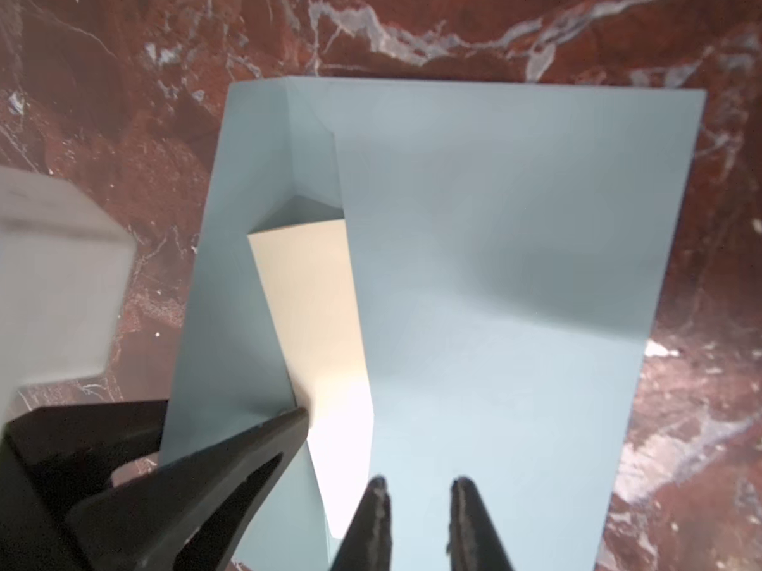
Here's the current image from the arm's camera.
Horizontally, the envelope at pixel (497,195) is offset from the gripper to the right.
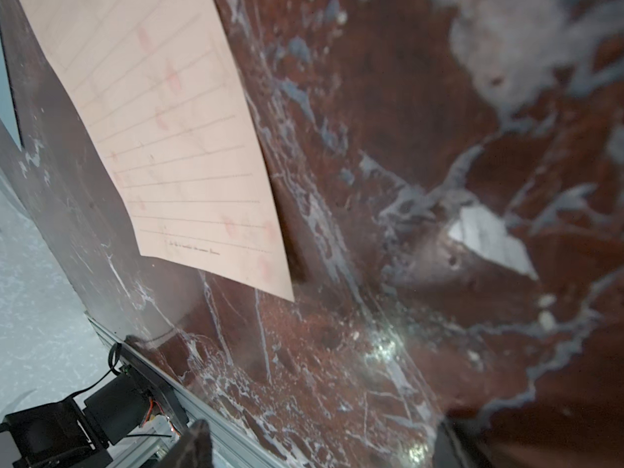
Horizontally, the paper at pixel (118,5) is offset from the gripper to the left.
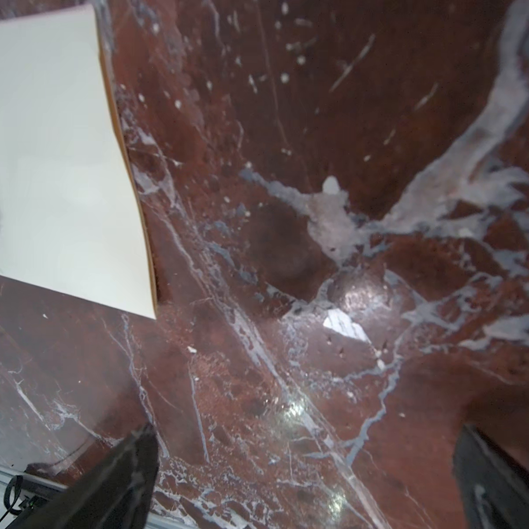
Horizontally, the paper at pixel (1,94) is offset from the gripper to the left.
